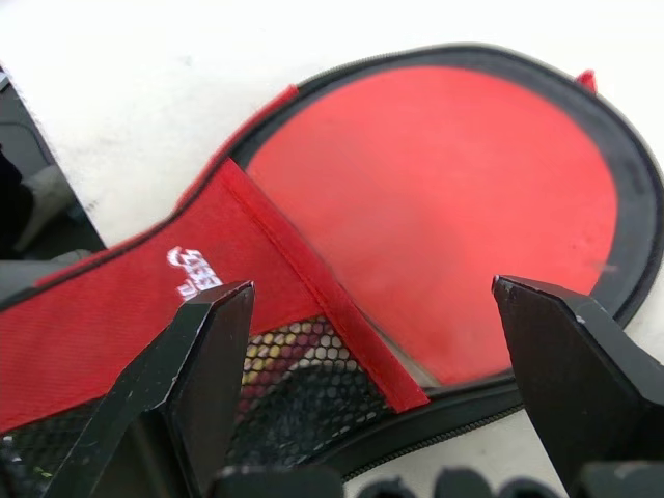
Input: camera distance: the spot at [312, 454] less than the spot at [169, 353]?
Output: No.
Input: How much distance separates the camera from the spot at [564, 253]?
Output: 0.150 m.
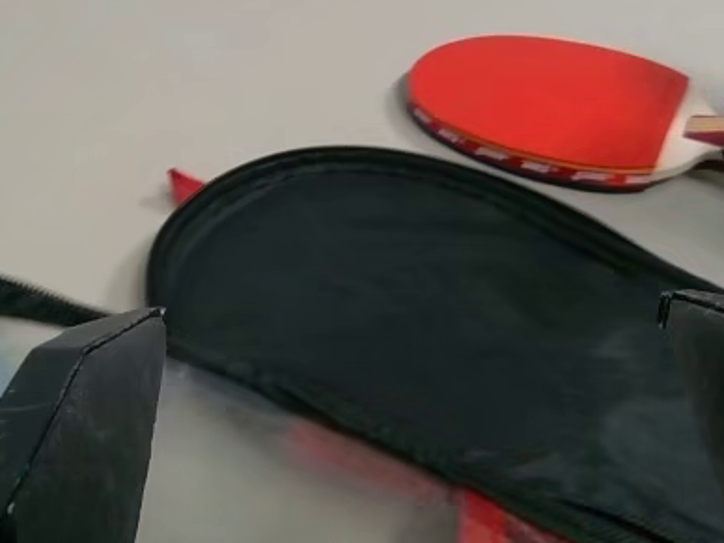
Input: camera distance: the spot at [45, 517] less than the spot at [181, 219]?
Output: Yes.
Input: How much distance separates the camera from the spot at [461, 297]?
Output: 0.266 m.
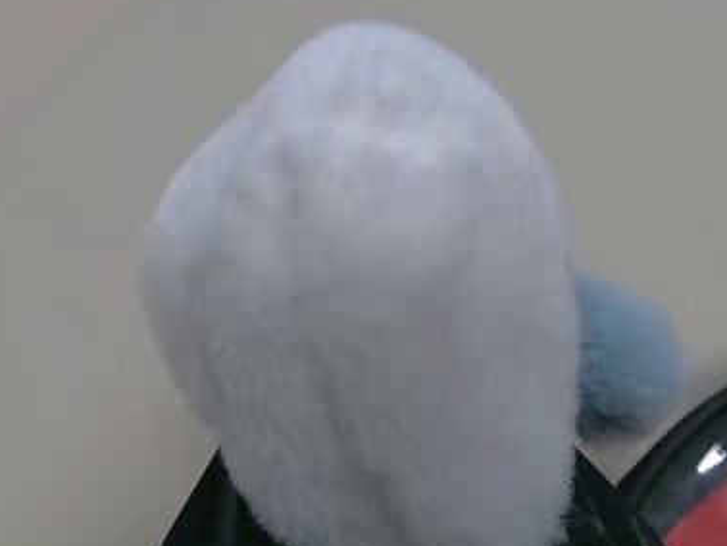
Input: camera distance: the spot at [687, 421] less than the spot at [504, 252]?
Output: No.
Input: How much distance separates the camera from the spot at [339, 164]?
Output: 0.063 m.
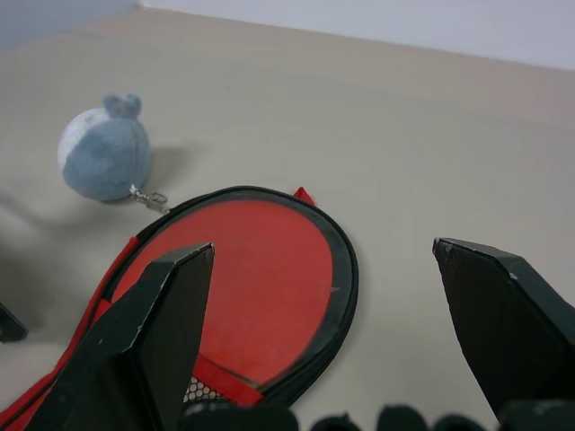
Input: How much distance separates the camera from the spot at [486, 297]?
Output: 0.077 m.
